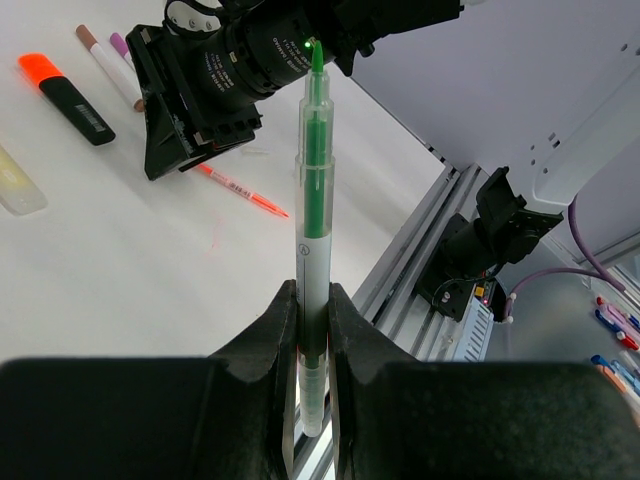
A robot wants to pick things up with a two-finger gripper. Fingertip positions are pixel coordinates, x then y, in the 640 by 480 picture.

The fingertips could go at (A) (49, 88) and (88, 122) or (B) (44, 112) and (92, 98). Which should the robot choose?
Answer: B

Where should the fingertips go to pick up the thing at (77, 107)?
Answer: [[41, 108], [90, 97]]

